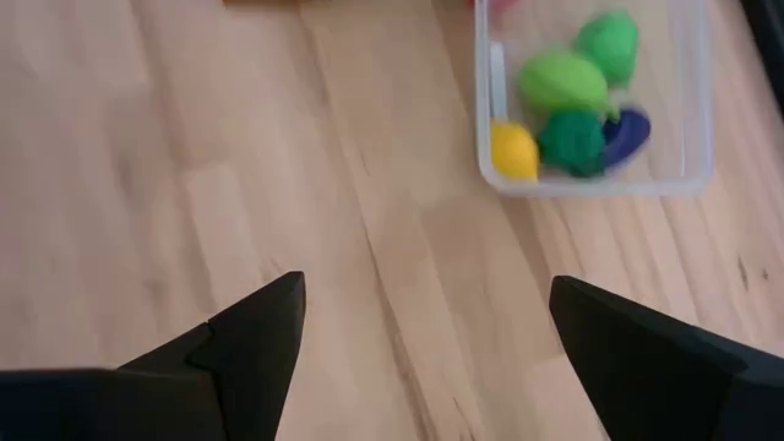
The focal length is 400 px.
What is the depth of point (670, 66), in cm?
36.6
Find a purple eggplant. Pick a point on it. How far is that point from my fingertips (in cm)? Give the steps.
Where the fingertips would meet: at (429, 293), depth: about 10.9 cm
Purple eggplant: at (627, 134), depth: about 31.7 cm
Ahead = object depth - fingertip depth = 31.7 - 10.9 = 20.8 cm
Right of the fingertips: about 17.9 cm
Down from the fingertips: about -9.2 cm
Total distance = sqrt(ahead^2 + right^2 + down^2) = sqrt(20.8^2 + 17.9^2 + (-9.2)^2) = 28.9 cm
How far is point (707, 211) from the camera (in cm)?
35.4
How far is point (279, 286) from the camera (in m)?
0.096
